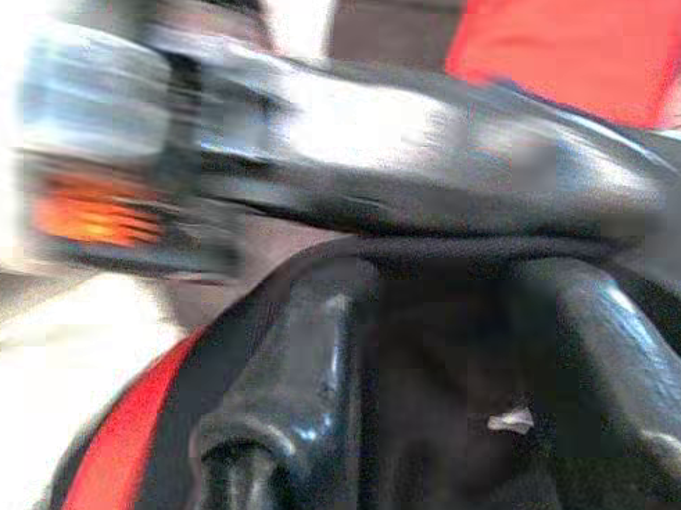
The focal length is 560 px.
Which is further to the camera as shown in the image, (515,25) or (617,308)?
(515,25)

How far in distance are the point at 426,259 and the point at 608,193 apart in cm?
3.0

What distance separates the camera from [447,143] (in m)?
0.082

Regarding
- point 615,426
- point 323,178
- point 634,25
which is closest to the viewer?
point 615,426

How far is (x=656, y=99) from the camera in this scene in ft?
2.640

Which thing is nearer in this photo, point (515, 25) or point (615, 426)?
point (615, 426)

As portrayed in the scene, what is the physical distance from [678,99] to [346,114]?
0.908m

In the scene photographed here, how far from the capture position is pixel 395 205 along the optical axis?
0.081 metres

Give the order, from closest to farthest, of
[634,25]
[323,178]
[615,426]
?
1. [615,426]
2. [323,178]
3. [634,25]

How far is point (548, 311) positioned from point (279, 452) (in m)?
0.042

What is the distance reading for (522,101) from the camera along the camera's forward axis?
0.293 ft

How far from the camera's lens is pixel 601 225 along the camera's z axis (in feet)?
0.277

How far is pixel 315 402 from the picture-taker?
0.201ft

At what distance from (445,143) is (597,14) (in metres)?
0.875

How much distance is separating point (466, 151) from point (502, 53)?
0.864 metres

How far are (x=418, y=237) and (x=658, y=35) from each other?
0.900m

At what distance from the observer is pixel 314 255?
0.091 meters

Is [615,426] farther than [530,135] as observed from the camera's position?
No

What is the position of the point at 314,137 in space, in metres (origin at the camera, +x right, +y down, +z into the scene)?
(-0.003, -0.017, 0.080)

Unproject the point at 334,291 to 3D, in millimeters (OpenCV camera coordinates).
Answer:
(-1, 5, 81)

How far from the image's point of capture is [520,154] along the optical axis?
0.275ft

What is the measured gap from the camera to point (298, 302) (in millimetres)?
79

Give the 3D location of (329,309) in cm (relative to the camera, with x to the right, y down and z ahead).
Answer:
(-0.1, 0.7, 7.6)
